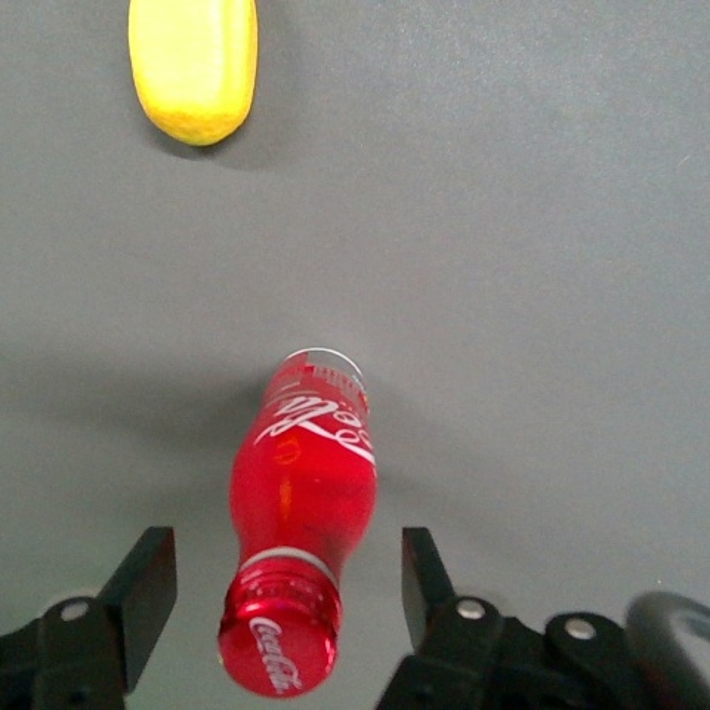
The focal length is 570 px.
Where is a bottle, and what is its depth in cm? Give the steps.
Location: (303, 484)
Edge pixels: (233, 516), (364, 529)
Apparent span = sqrt((364 - 233)**2 + (529 - 516)**2) = 132 px
Actual span ~ 3.7 cm
Distance = focal length * actual span / apparent span = 570 * 3.7 / 132 = 16.0 cm
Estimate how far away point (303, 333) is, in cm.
29.4
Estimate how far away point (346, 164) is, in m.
0.273
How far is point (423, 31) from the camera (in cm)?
25.8
